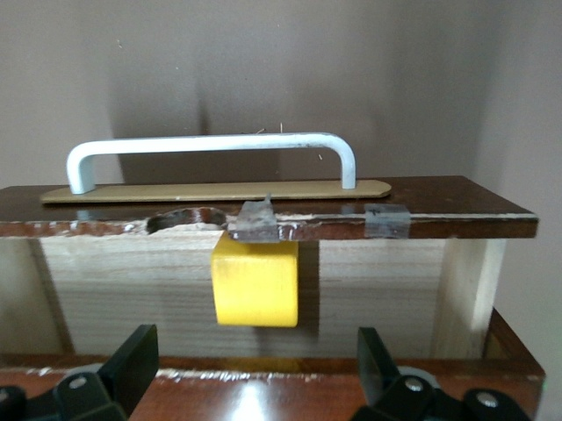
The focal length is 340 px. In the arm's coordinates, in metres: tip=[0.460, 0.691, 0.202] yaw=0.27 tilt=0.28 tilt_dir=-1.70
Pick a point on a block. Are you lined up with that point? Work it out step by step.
Block: pixel (255, 283)
Spot straight below the gripper: (270, 294)
Gap right in the picture ≈ -0.007 m
Gap up in the picture ≈ 0.007 m
Picture right, in the arm's axes = (cos(yaw), sin(yaw)) = (cos(0.27), sin(0.27)) = (0.964, 0.267)
Picture up, in the arm's axes = (-sin(yaw), cos(yaw)) = (-0.267, 0.964)
Move = gap right × picture right + gap up × picture up = -0.007 × (0.964, 0.267) + 0.007 × (-0.267, 0.964) = (-0.009, 0.005) m
Goal = tip + move = (0.460, 0.691) + (-0.009, 0.005) = (0.451, 0.696) m
Length of the move = √((-0.009)² + 0.005²) = 0.010 m
Lined up (within 0.02 m)? 0.010 < 0.02, so yes
